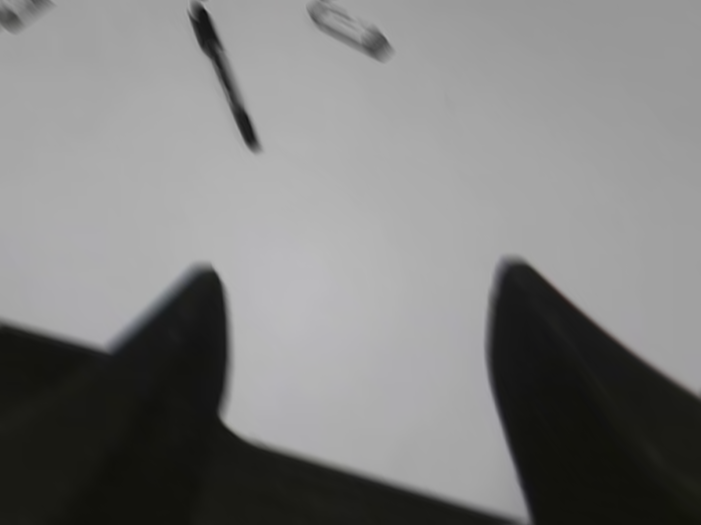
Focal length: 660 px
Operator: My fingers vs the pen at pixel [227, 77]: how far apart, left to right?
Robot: 8.6cm left to line up with the pen at pixel [227, 77].
